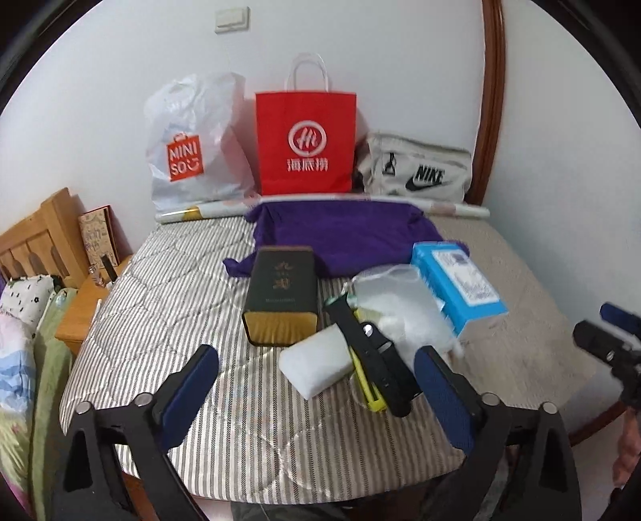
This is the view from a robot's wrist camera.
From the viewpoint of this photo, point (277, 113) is 44.4 cm away.
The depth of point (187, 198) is 47.5 cm.
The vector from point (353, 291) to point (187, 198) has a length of 44.0 cm.
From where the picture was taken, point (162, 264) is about 38.0 cm away.
